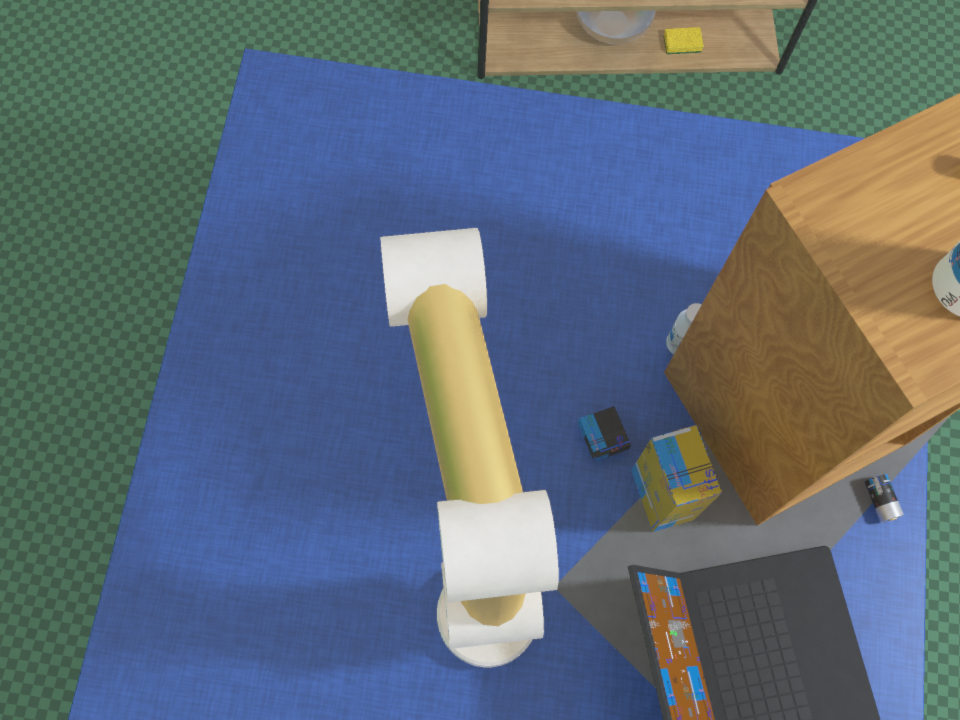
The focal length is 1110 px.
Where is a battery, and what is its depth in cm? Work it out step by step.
Pixel: (884, 498)
Endpoints: (875, 477), (892, 519)
Apparent size = sqrt((892 - 875)^2 + (519 - 477)^2) = 45 px
True size: about 6.1 cm
Distance = focal length * true size / apparent size = 1110 * 6.1 / 45 = 150.5 cm
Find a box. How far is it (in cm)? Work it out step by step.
Pixel: (604, 433)
Endpoints: (595, 413), (612, 454)
Apparent size = sqrt((612 - 595)^2 + (454 - 413)^2) = 44 px
True size: about 6.3 cm
Distance = focal length * true size / apparent size = 1110 * 6.3 / 44 = 158.9 cm
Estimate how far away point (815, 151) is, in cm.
177.2
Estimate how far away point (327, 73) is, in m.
1.80
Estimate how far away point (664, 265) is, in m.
1.70
